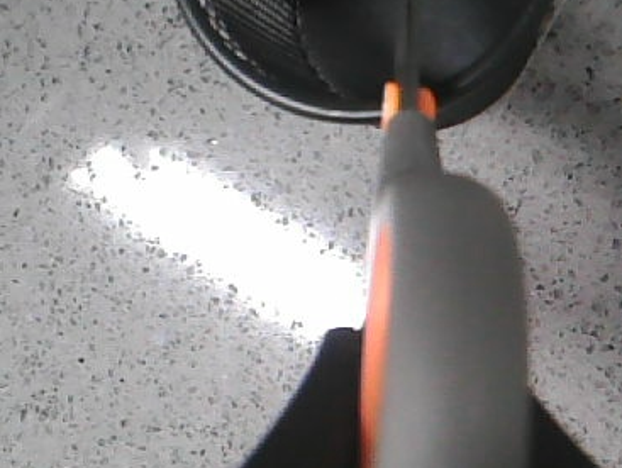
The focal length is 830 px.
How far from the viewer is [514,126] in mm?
260

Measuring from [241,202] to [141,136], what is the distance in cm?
4.2

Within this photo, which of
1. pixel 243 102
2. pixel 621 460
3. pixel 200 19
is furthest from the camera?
pixel 243 102

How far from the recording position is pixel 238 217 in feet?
0.930

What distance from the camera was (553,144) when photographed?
0.846 ft

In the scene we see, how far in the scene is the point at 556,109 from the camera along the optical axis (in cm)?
25.7

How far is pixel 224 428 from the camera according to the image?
28.8 centimetres

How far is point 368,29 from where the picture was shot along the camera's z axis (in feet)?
0.869

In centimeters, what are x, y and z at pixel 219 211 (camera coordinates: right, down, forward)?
(-3.0, -0.8, 28.5)

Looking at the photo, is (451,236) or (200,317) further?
(200,317)

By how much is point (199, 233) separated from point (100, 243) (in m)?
0.035

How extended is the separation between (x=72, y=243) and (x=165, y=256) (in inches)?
1.31

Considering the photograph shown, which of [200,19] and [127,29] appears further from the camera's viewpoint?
[127,29]

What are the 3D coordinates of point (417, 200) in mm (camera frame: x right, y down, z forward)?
(9, -3, 67)

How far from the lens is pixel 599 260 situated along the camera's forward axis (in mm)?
256

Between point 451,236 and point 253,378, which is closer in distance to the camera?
point 451,236

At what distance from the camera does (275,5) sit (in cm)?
24.4

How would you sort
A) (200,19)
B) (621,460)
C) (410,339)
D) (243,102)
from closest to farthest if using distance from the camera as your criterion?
1. (410,339)
2. (200,19)
3. (621,460)
4. (243,102)

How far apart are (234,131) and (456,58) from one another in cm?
7.9

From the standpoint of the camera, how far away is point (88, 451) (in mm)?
300

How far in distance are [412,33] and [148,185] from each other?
144 mm

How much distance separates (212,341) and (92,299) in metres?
0.044

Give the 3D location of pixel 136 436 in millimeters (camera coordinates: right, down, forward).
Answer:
(-57, 67, 295)
